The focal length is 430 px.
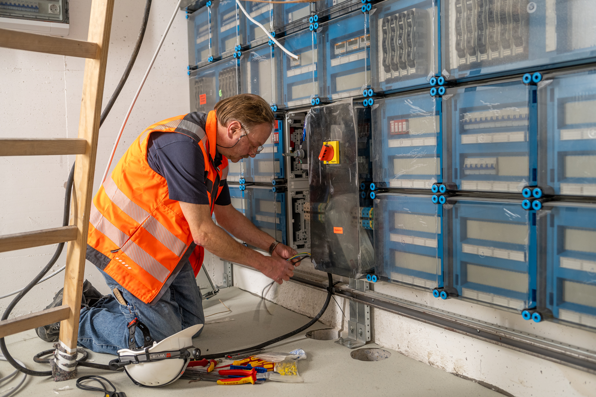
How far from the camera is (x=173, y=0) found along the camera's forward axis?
3.07 m

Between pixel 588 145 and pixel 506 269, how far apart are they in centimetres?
46

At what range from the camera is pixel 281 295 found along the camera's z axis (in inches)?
106

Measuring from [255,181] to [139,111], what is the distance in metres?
1.00

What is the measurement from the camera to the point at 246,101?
184 centimetres

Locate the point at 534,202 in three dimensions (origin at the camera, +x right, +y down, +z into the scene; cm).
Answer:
(74, 1, 136)

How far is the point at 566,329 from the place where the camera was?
1434 millimetres

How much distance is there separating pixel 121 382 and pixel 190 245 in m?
0.62

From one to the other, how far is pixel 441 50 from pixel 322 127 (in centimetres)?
62

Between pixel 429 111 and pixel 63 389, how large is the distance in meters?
1.79

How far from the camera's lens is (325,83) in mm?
2111

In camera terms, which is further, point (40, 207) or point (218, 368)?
point (40, 207)

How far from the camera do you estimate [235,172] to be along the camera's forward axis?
113 inches

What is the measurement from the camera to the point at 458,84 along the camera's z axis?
1.58 metres

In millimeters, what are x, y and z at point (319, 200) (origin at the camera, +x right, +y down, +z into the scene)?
(104, 10, 2045)

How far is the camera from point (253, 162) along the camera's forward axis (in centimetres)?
269

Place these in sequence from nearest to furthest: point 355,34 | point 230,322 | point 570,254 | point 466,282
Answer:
point 570,254, point 466,282, point 355,34, point 230,322

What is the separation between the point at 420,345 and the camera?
1.89 metres

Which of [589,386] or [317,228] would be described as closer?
[589,386]

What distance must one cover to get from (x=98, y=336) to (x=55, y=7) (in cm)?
186

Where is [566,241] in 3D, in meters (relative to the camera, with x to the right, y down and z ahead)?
(0.82, 0.13, 1.32)

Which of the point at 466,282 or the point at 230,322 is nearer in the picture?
the point at 466,282

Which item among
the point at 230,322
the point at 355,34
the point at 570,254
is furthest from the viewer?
the point at 230,322
